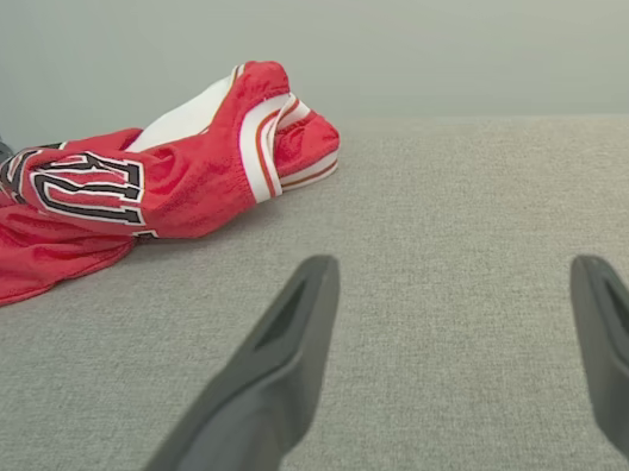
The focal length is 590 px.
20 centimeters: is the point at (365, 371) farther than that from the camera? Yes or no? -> yes
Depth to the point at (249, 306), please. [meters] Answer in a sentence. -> Seen from the camera, the point at (249, 306) lies at a depth of 0.316 meters.
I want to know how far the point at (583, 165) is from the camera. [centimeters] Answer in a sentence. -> The point at (583, 165) appears at a camera distance of 39.2 centimeters.
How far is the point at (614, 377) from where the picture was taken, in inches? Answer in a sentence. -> The point at (614, 377) lies at roughly 3.0 inches from the camera.
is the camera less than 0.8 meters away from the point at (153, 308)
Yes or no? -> yes
